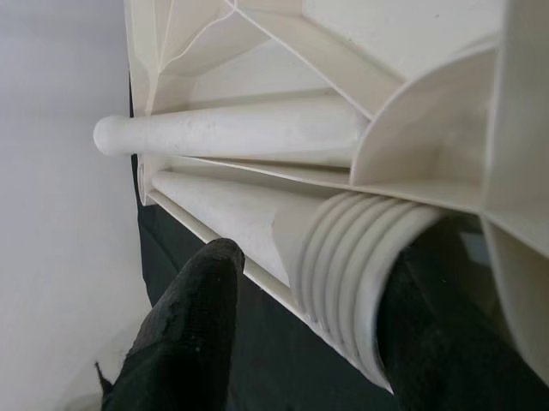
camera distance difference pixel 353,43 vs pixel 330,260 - 5.5 centimeters
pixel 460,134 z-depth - 8.9 centimeters
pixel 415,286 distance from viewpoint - 6.4 centimeters
